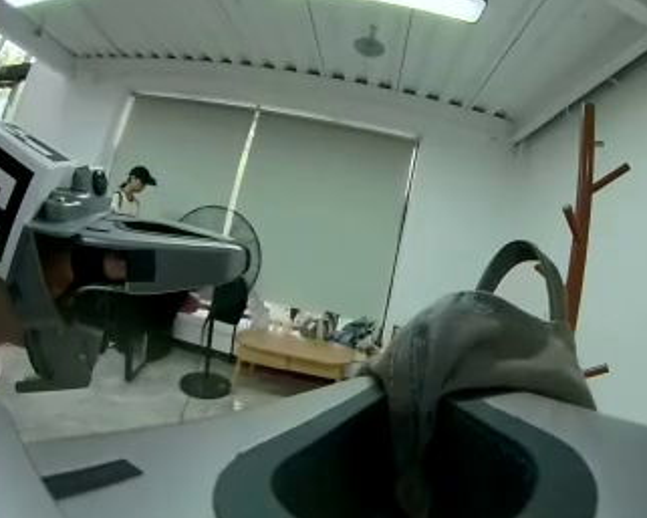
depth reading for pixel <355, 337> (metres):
2.80
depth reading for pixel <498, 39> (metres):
1.48
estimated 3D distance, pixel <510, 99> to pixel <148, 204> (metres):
3.79
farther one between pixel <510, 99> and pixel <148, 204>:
pixel <148, 204>
